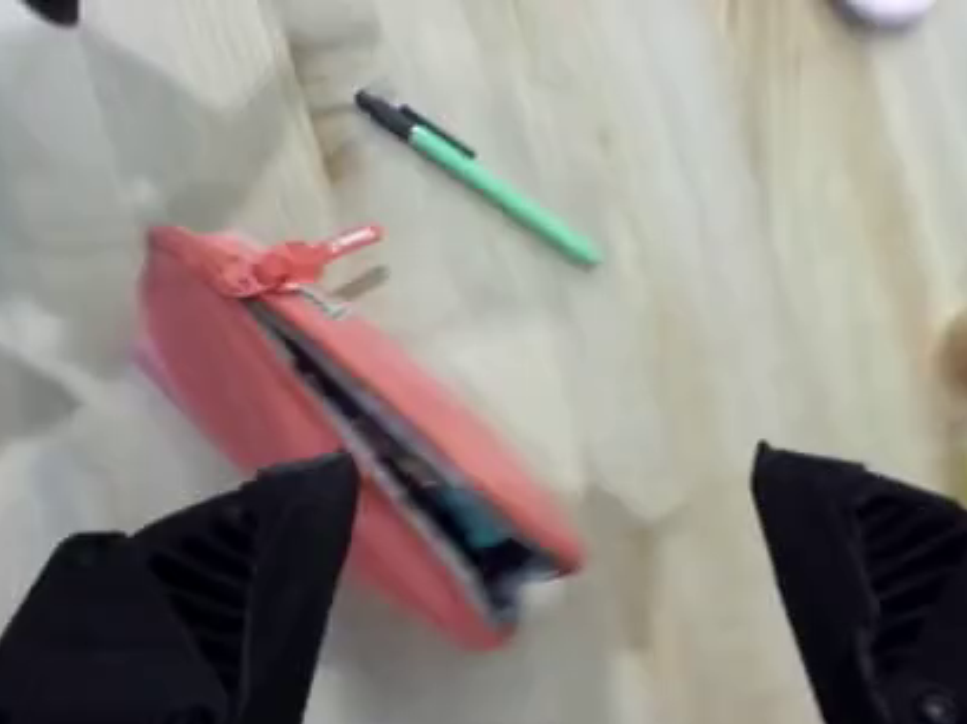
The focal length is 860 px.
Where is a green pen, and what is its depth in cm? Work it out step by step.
Location: (395, 119)
Edges: (361, 91), (600, 260)
Apparent size = √((600 - 361)² + (260 - 91)²) = 293 px
Physical size ≈ 14.6 cm
Depth = focal length · physical size / apparent size = 860 · 14.6 / 293 = 42.9 cm
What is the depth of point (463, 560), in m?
0.361
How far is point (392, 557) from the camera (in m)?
0.353
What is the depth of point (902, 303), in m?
0.500
